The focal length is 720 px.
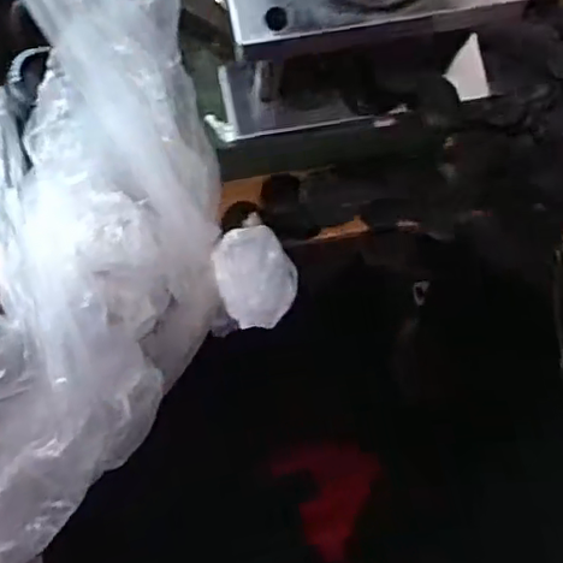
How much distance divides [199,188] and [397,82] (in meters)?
0.127

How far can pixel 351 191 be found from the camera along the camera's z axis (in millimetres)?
473

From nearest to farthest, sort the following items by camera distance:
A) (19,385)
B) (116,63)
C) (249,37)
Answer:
(249,37) < (116,63) < (19,385)

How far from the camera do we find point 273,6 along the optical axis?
0.330 metres

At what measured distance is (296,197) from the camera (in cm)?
46.3

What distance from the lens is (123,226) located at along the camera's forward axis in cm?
38.3

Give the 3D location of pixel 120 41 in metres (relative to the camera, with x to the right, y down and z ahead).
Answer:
(-0.082, -0.123, 0.367)

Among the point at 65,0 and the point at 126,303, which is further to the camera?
the point at 126,303

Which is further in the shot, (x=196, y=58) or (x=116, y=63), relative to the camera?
(x=196, y=58)

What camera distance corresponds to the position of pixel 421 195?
486 mm

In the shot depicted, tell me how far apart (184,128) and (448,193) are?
0.634 feet

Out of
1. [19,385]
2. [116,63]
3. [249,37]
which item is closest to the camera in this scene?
[249,37]

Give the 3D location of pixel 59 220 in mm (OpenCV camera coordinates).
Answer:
(-120, -33, 387)

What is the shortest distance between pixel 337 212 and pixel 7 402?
0.233 m

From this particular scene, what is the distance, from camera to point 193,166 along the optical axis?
40.0 cm

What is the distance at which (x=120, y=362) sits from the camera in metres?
0.422

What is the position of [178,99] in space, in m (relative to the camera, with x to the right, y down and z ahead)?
(-0.056, -0.100, 0.393)

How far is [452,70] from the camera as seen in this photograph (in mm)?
420

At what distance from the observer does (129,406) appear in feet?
1.426

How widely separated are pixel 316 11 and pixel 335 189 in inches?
5.90

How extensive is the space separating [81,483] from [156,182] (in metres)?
0.187
